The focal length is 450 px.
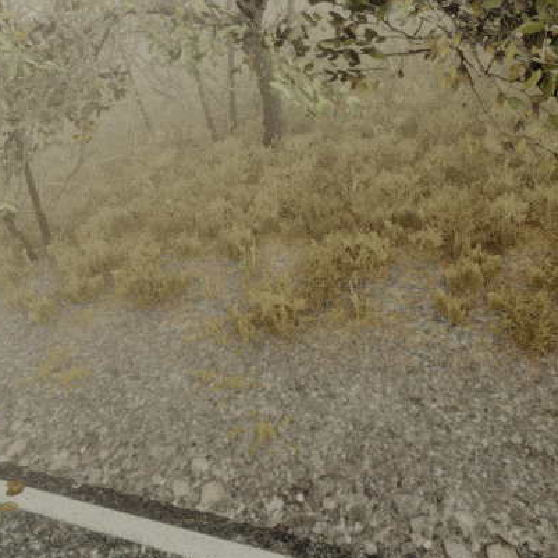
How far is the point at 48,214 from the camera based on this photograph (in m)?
6.89

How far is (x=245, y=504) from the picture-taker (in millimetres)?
3642

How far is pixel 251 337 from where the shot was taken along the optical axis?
195 inches

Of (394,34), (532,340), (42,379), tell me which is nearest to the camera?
(532,340)

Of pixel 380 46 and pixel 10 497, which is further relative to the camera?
pixel 380 46

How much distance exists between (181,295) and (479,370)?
332cm

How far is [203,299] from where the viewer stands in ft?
18.1

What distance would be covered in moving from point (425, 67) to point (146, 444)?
1005cm

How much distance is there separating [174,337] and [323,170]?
3.93m

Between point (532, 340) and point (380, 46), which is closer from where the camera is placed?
point (532, 340)

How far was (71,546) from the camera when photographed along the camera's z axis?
3.39m

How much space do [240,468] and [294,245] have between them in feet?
10.5

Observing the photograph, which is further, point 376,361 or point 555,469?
point 376,361

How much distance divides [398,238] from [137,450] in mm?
4036

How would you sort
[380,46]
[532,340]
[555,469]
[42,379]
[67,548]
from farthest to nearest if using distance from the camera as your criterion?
[380,46] → [42,379] → [532,340] → [555,469] → [67,548]

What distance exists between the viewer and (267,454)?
396 cm

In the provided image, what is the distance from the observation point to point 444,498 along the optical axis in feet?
11.8

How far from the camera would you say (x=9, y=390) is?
478 cm

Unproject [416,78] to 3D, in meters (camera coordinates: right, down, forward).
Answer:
(3.05, -4.54, 9.91)

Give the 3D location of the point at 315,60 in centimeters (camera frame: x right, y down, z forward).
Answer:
(52, -319, 621)

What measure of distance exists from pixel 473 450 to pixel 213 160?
7006 mm

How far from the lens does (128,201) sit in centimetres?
824

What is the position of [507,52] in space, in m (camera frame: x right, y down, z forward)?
(1.60, -1.62, 3.17)
